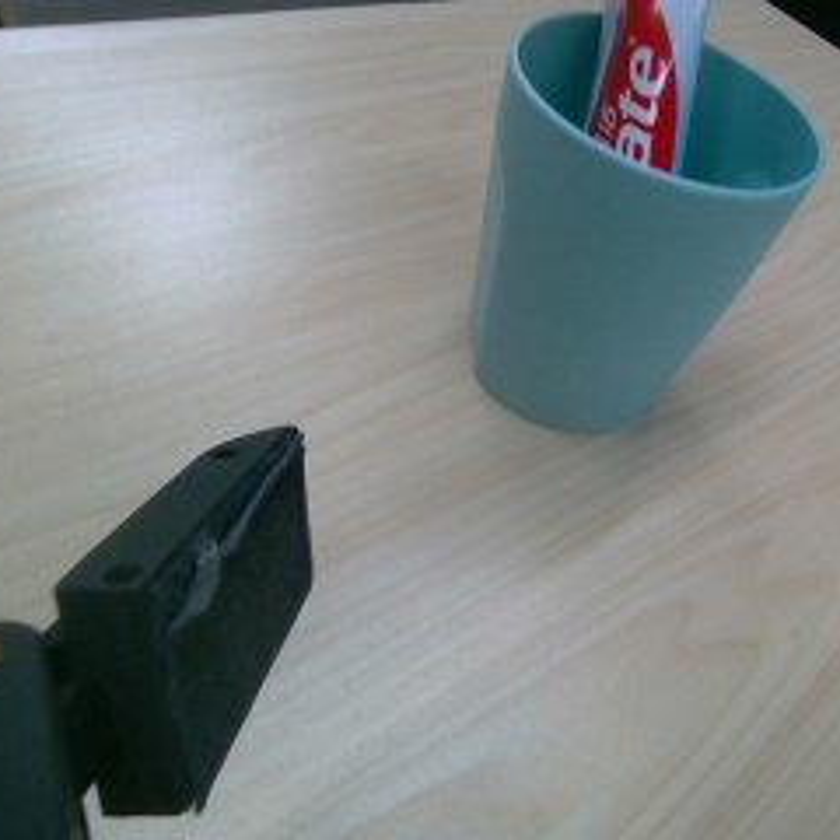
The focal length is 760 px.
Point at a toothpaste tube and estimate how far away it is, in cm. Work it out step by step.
Location: (659, 96)
Opposite edges: (601, 70), (691, 86)
Apparent size = √((691 − 601)² + (86 − 70)²) = 91 px
True size ≈ 2.3 cm
Depth = focal length × true size ÷ apparent size = 760 × 2.3 ÷ 91 = 19.2 cm
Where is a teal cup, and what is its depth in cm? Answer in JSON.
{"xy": [621, 243], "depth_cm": 18.5}
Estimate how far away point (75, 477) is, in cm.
19.8
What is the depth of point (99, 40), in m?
0.324
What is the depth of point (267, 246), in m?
0.271
